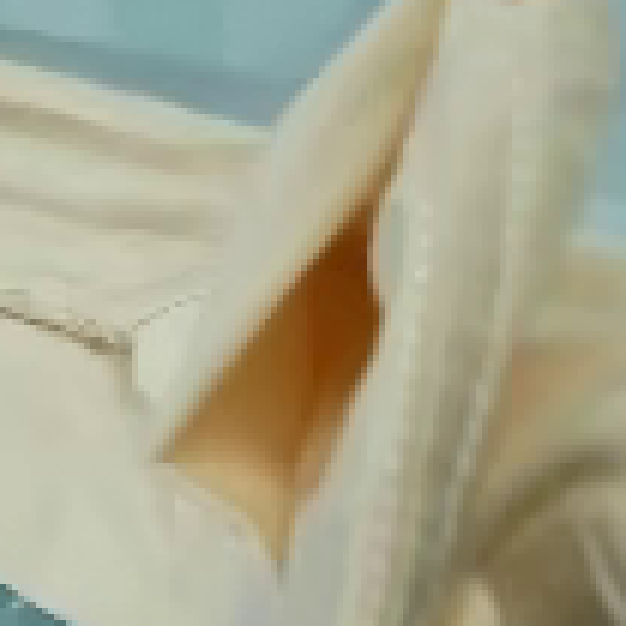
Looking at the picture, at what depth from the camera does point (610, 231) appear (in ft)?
1.090

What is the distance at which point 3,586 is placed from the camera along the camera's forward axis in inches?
16.99

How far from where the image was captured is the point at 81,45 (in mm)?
403

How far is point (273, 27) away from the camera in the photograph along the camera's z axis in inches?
14.75

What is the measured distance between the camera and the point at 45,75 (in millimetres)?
404

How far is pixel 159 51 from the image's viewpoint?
1.288 feet

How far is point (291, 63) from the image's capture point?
37.3cm

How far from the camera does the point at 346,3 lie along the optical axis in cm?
36.3

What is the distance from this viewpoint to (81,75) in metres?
0.402
